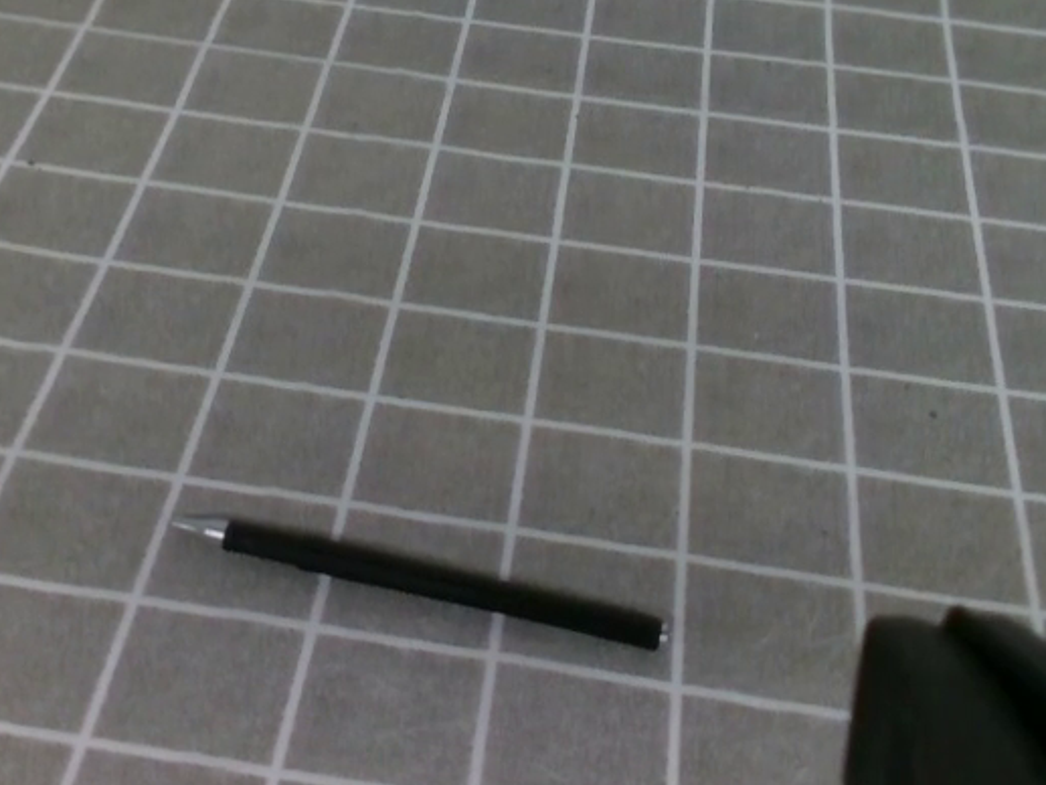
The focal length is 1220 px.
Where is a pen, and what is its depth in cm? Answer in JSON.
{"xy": [367, 565], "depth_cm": 38.6}
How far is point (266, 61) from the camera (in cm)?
54.9
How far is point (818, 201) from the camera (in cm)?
52.3
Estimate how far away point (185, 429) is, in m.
0.42
